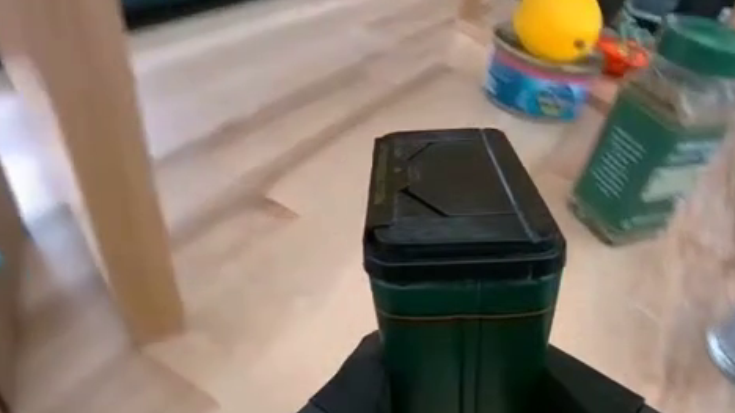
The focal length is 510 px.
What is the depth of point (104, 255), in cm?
15.1
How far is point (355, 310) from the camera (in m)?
0.223
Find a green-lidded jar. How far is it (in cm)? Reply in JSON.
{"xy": [674, 110], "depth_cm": 22.5}
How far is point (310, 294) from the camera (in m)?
0.226
